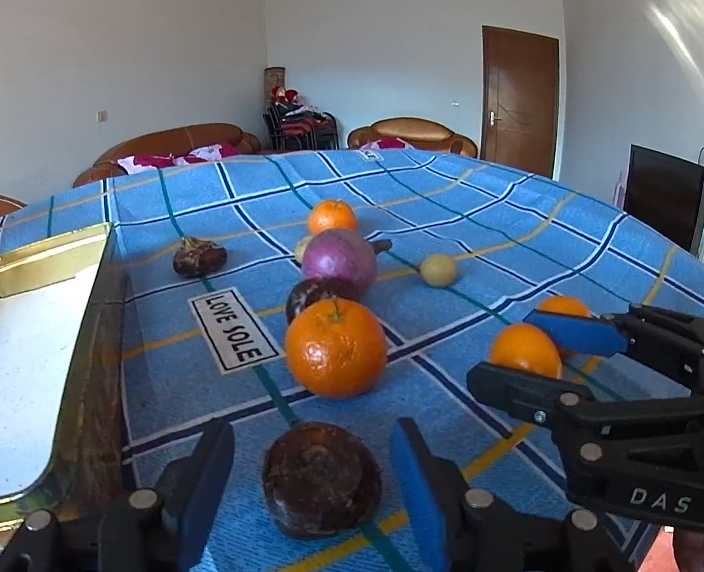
Can you see a wrinkled dark brown round fruit?
=> yes
Estimate depth: the surface at x=389, y=52. In centimetres, please. Roughly is fine.
=> 369 cm
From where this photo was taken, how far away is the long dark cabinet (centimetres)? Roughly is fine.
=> I can't answer that: there isn't a long dark cabinet in the photo.
Which would the camera see as farther away: the surface at x=197, y=532 or the surface at x=450, y=89?
=> the surface at x=450, y=89
what's the real distance the gold rectangular tin seen at x=16, y=504 to the surface at x=37, y=221
In centimetres, please. Roughly is fine.
=> 43 cm
